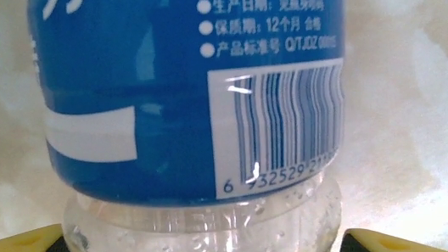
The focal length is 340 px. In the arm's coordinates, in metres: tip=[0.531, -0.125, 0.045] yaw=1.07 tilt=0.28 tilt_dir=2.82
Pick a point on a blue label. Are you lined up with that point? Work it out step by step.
Blue label: pixel (188, 59)
Spot straight below the gripper: (210, 243)
Error right in the image ≈ -0.003 m
Error up in the image ≈ 0.051 m
Image right, in the arm's axes = (cos(yaw), sin(yaw)) = (cos(1.07), sin(1.07)) = (0.480, 0.877)
Image up, in the arm's axes = (-sin(yaw), cos(yaw)) = (-0.877, 0.480)
Move = error right × image right + error up × image up = -0.003 × (0.480, 0.877) + 0.051 × (-0.877, 0.480) = (-0.046, 0.022) m
Goal = tip + move = (0.531, -0.125) + (-0.046, 0.022) = (0.485, -0.103) m
Length of the move = √((-0.046)² + 0.022²) = 0.051 m
Lined up (within 0.02 m)? 0.051 ≥ 0.02, so no
